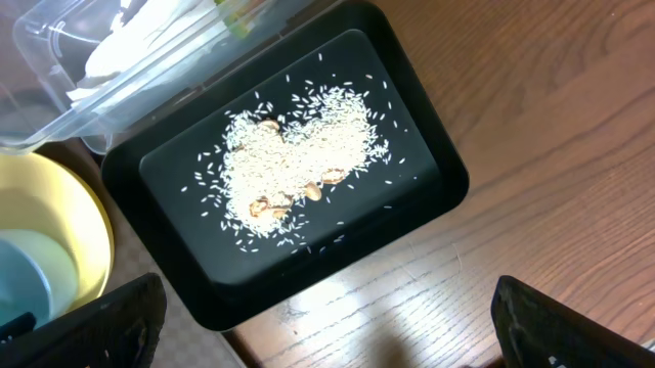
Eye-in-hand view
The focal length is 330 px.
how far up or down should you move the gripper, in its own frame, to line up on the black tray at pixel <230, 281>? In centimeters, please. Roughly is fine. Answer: down: 16 centimeters
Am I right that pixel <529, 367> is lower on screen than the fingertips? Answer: yes
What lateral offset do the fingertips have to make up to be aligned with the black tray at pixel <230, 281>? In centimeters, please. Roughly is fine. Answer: left: 10 centimeters
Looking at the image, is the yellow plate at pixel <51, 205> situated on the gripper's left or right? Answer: left
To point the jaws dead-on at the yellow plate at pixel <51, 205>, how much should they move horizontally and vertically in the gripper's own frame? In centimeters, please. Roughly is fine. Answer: left: 27 centimeters, down: 8 centimeters
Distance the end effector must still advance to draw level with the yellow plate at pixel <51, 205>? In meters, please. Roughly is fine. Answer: about 0.21 meters
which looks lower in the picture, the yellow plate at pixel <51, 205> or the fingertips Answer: the fingertips
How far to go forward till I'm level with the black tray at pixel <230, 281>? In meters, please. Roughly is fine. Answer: about 0.19 meters
